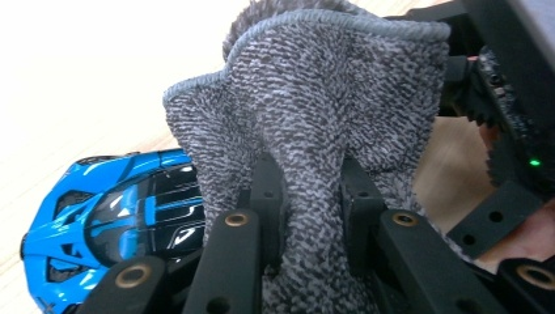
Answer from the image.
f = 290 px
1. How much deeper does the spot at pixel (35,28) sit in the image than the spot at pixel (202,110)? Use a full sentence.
The depth of the spot at pixel (35,28) exceeds that of the spot at pixel (202,110) by 95 mm.
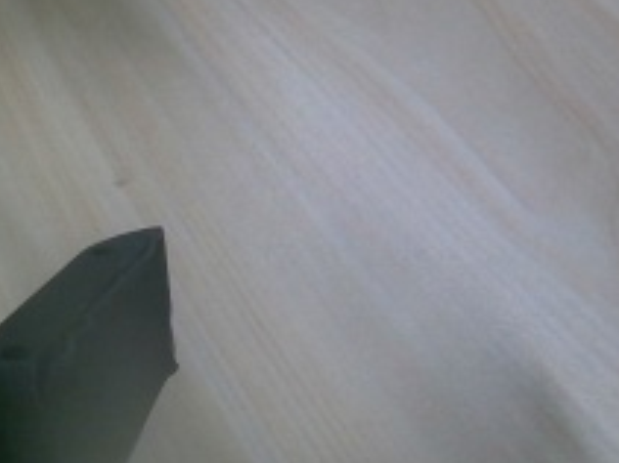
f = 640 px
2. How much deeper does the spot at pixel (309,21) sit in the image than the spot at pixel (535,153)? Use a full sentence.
The depth of the spot at pixel (309,21) exceeds that of the spot at pixel (535,153) by 31 mm.
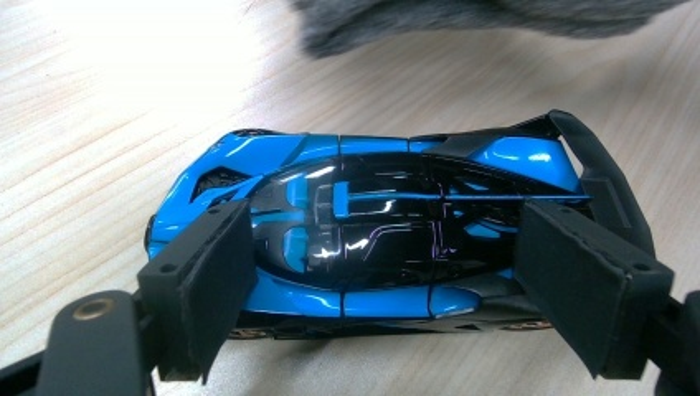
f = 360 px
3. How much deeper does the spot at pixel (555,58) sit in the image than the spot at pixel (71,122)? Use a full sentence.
The depth of the spot at pixel (555,58) exceeds that of the spot at pixel (71,122) by 38 mm.
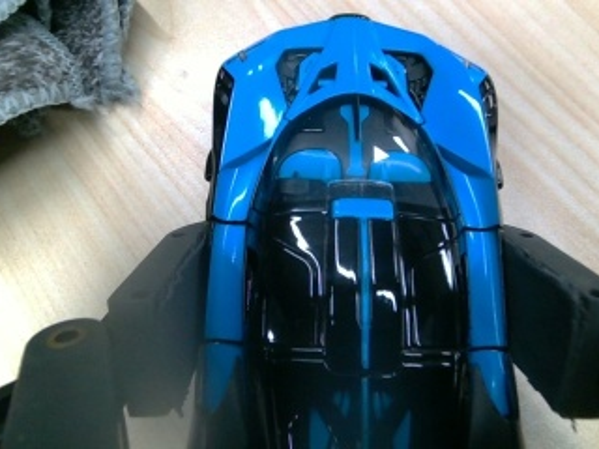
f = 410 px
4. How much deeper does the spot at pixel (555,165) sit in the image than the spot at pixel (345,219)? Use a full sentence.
The depth of the spot at pixel (555,165) exceeds that of the spot at pixel (345,219) by 37 mm.
